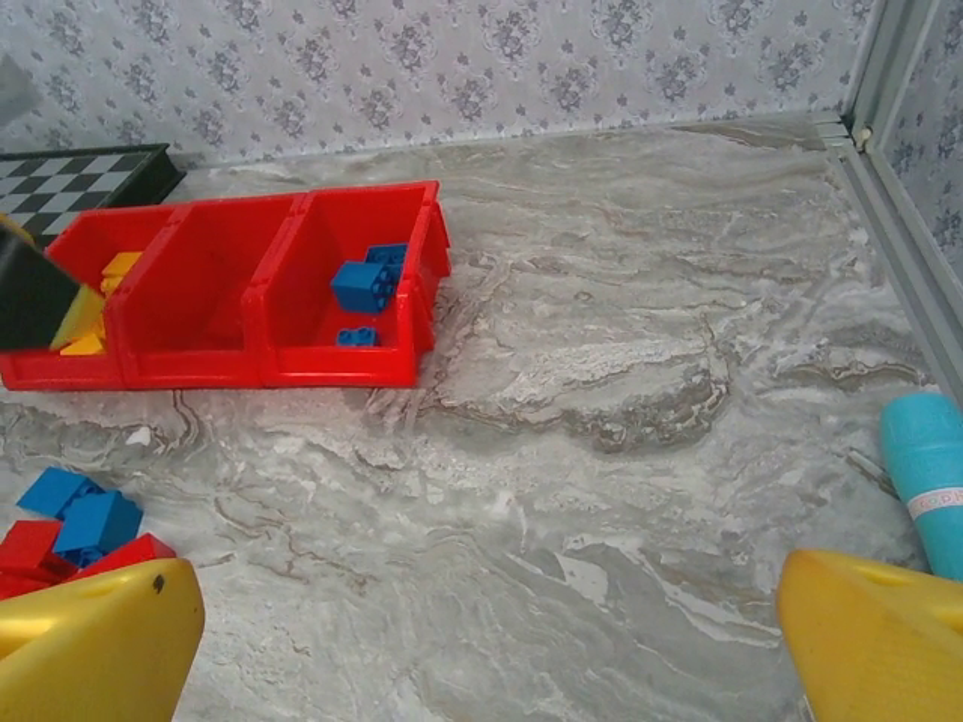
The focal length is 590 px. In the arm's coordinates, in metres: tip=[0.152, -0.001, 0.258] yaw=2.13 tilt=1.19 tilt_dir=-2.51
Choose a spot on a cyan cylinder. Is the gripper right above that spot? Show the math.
Cyan cylinder: at (926, 485)
Where the gripper would land: below the picture
Offset right in the picture ≈ 0.197 m
Offset up in the picture ≈ 0.120 m
Picture right, in the arm's axes = (cos(yaw), sin(yaw)) = (cos(2.13), sin(2.13)) = (-0.531, 0.848)
Picture up, in the arm's axes = (-sin(yaw), cos(yaw)) = (-0.848, -0.531)
Move = offset right * picture right + offset up * picture up = 0.197 * (-0.531, 0.848) + 0.120 * (-0.848, -0.531) = (-0.206, 0.103) m
Goal = tip + move = (0.152, -0.001) + (-0.206, 0.103) = (-0.054, 0.102) m
Length of the move = sqrt((-0.206)^2 + 0.103^2) = 0.230 m
Lined up (within 0.02 m)? 0.230 >= 0.02, so no
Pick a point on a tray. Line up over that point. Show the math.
Tray: at (273, 366)
Where the gripper would land: below the picture
Offset right in the picture ≈ -0.196 m
Offset up in the picture ≈ 0.257 m
Picture right, in the arm's axes = (cos(yaw), sin(yaw)) = (cos(2.13), sin(2.13)) = (-0.531, 0.848)
Picture up, in the arm's axes = (-sin(yaw), cos(yaw)) = (-0.848, -0.531)
Move = offset right * picture right + offset up * picture up = -0.196 * (-0.531, 0.848) + 0.257 * (-0.848, -0.531) = (-0.114, -0.303) m
Goal = tip + move = (0.152, -0.001) + (-0.114, -0.303) = (0.038, -0.304) m
Length of the move = sqrt((-0.114)^2 + (-0.303)^2) = 0.324 m
Lined up before moving (within 0.02 m)? 0.324 >= 0.02, so no
